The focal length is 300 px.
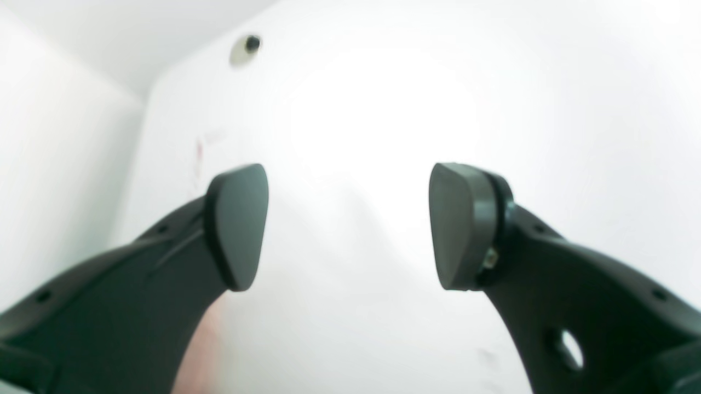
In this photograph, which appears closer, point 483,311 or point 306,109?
point 483,311

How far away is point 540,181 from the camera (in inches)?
8.14

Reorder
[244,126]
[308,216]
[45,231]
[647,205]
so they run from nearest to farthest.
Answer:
[647,205]
[308,216]
[244,126]
[45,231]

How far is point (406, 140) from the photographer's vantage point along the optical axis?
0.865 ft

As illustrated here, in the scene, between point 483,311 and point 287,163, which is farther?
point 287,163

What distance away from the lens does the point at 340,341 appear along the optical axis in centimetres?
22.4

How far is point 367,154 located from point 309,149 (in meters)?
0.070

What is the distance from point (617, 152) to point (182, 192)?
0.446 m

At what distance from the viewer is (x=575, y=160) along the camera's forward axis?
20.3 cm

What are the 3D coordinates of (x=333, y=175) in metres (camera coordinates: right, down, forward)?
(-0.022, -0.023, 0.284)

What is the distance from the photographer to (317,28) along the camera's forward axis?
384 mm

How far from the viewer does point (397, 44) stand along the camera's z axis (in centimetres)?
30.9

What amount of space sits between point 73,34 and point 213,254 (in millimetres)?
826

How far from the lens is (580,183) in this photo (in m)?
0.197

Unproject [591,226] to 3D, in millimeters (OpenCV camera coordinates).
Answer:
(148, 17, 186)

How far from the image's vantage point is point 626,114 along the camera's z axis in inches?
7.81

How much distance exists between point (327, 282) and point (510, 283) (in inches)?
7.38

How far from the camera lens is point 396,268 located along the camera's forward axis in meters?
0.225

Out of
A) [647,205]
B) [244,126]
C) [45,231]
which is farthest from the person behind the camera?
[45,231]

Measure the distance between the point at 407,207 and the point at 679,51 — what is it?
213mm

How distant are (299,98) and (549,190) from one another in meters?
0.271

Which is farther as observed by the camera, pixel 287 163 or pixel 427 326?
pixel 287 163

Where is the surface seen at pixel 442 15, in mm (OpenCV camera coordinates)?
(85, -184, 295)
